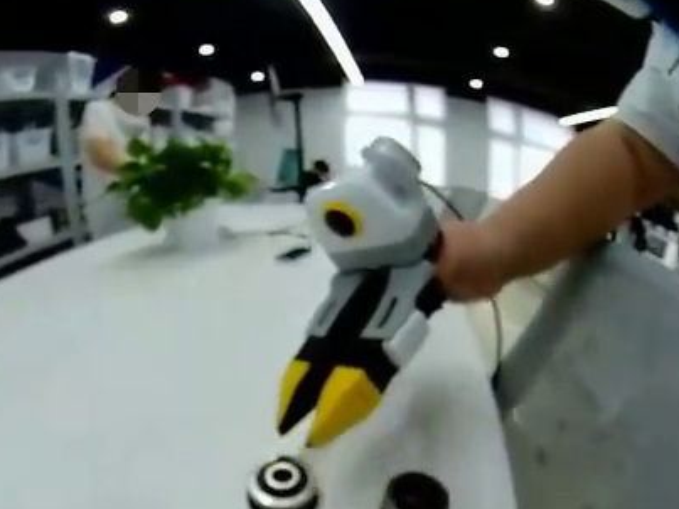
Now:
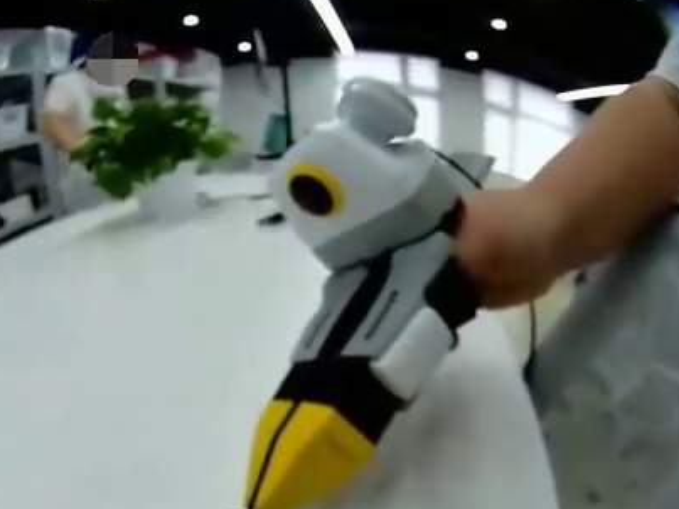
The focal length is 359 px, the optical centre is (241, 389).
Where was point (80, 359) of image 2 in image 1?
[139, 361]
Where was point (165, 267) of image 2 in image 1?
[199, 292]
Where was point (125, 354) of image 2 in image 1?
[178, 358]
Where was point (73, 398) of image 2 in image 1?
[140, 387]
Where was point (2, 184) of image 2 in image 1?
[23, 205]
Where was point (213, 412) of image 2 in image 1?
[251, 396]
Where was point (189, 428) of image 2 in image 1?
[234, 406]
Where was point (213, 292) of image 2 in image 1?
[242, 314]
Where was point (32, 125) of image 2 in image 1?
[55, 149]
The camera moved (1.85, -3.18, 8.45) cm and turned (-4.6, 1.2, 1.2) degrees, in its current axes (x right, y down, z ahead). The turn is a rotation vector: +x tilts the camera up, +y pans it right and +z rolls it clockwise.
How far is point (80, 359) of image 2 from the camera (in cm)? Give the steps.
Match in image 1: (139, 361)
Lens distortion: too large to triangulate
Depth ~ 27.5 cm
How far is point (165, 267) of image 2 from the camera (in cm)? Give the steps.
Match in image 1: (199, 292)
Lens distortion: too large to triangulate
Depth ~ 43.9 cm
